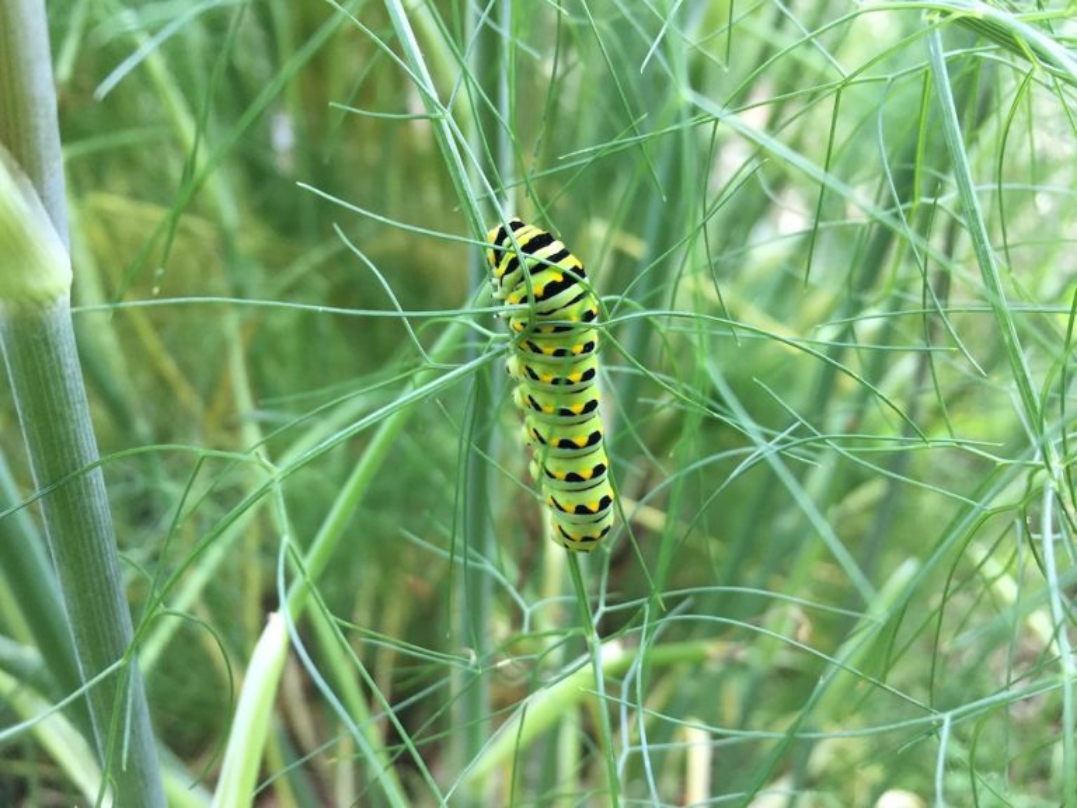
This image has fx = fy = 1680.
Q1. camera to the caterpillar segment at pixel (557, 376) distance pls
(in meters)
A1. ~0.202 m

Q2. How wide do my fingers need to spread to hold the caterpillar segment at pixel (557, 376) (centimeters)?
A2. ~1.0 cm

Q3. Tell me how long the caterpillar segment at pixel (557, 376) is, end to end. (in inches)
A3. ~1.6 in

